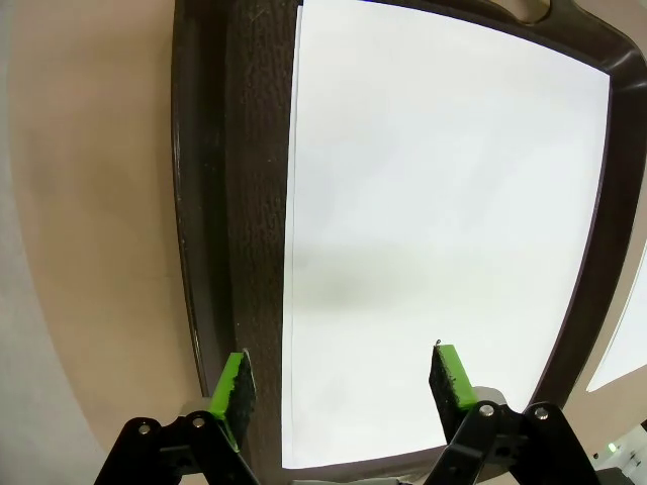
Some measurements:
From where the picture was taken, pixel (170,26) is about 12.7 cm away.
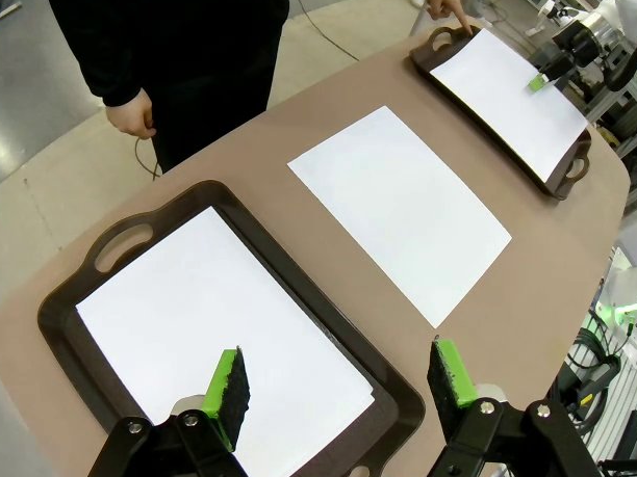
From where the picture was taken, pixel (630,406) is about 62.6 cm away.
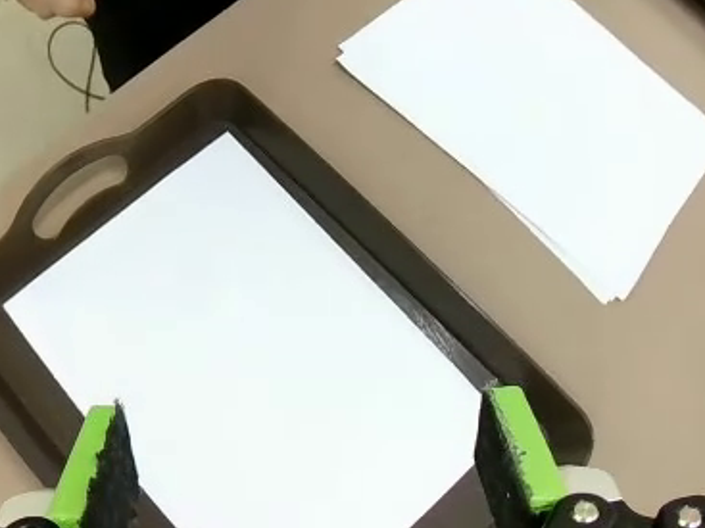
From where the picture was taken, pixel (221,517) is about 42.6 cm away.
